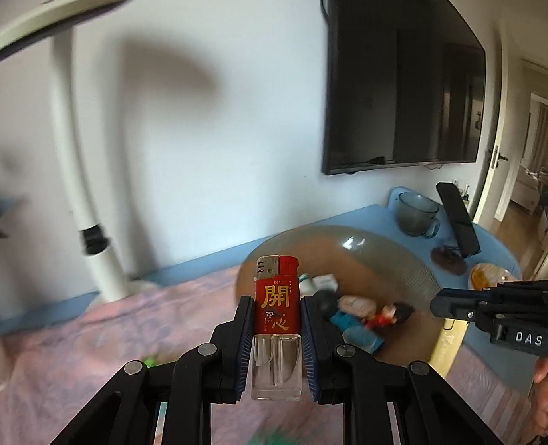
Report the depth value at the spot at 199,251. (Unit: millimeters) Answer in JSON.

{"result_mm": 423}

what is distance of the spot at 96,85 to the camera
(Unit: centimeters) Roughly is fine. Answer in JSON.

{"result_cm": 22}

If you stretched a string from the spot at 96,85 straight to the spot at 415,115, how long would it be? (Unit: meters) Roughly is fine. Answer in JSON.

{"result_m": 0.56}

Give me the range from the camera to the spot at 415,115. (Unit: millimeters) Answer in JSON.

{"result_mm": 419}

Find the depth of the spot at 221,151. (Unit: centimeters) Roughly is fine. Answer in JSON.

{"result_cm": 36}

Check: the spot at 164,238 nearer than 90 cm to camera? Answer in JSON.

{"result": true}

